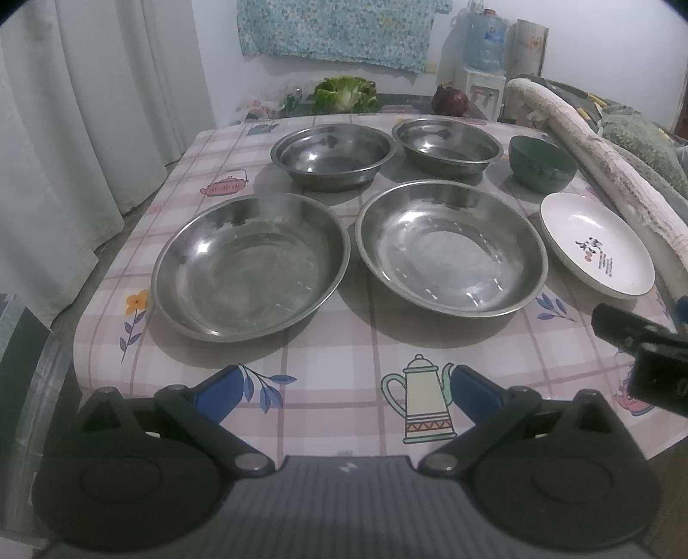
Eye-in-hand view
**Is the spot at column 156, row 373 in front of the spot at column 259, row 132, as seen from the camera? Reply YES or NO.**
YES.

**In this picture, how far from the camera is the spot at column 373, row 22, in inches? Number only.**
58.6

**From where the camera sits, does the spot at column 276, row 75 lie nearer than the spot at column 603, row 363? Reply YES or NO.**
NO.

